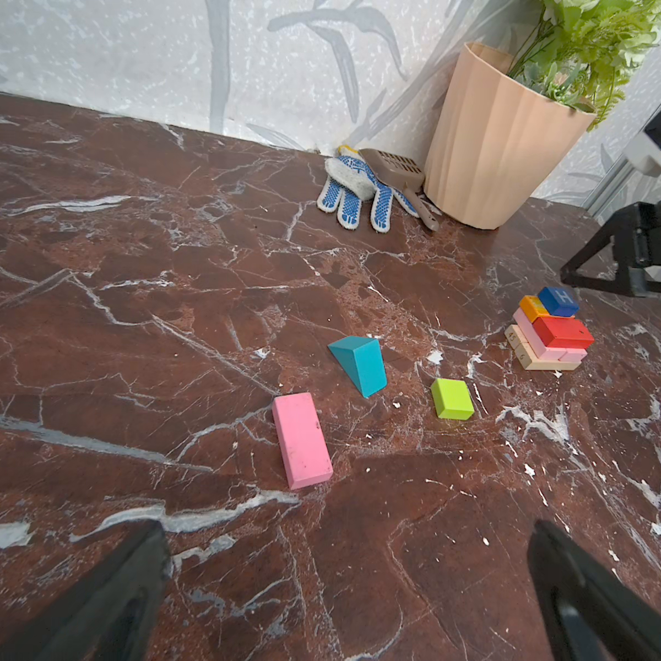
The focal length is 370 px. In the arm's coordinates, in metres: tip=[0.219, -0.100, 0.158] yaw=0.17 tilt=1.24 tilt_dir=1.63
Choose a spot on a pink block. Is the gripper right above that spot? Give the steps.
Pink block: pixel (301, 439)
Going straight down, the gripper lands at: (258, 631)
Offset right in the image: about 0.012 m
Offset up in the image: about 0.100 m
Image right, in the arm's axes = (cos(yaw), sin(yaw)) = (cos(0.17), sin(0.17)) = (0.986, 0.169)
Image up, in the arm's axes = (-sin(yaw), cos(yaw)) = (-0.169, 0.986)
Move = offset right * image right + offset up * image up = 0.012 * (0.986, 0.169) + 0.100 * (-0.169, 0.986) = (-0.005, 0.101) m
Target = tip + move = (0.219, -0.100) + (-0.005, 0.101) = (0.214, 0.001) m
Distance to move = sqrt((-0.005)^2 + 0.101^2) = 0.101 m
Lined up (within 0.02 m)? 0.101 >= 0.02, so no
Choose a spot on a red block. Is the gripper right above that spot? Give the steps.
Red block: pixel (563, 334)
Going straight down, the gripper lands at: (258, 631)
Offset right in the image: about 0.277 m
Offset up in the image: about 0.239 m
Image right, in the arm's axes = (cos(yaw), sin(yaw)) = (cos(0.17), sin(0.17)) = (0.986, 0.169)
Image up, in the arm's axes = (-sin(yaw), cos(yaw)) = (-0.169, 0.986)
Move = offset right * image right + offset up * image up = 0.277 * (0.986, 0.169) + 0.239 * (-0.169, 0.986) = (0.233, 0.282) m
Target = tip + move = (0.219, -0.100) + (0.233, 0.282) = (0.452, 0.182) m
Distance to move = sqrt(0.233^2 + 0.282^2) = 0.366 m
Lined up (within 0.02 m)? 0.366 >= 0.02, so no
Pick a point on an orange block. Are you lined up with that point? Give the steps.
Orange block: pixel (531, 307)
Going straight down, the gripper lands at: (258, 631)
Offset right in the image: about 0.253 m
Offset up in the image: about 0.272 m
Image right, in the arm's axes = (cos(yaw), sin(yaw)) = (cos(0.17), sin(0.17)) = (0.986, 0.169)
Image up, in the arm's axes = (-sin(yaw), cos(yaw)) = (-0.169, 0.986)
Move = offset right * image right + offset up * image up = 0.253 * (0.986, 0.169) + 0.272 * (-0.169, 0.986) = (0.203, 0.311) m
Target = tip + move = (0.219, -0.100) + (0.203, 0.311) = (0.422, 0.211) m
Distance to move = sqrt(0.203^2 + 0.311^2) = 0.371 m
Lined up (within 0.02 m)? 0.371 >= 0.02, so no
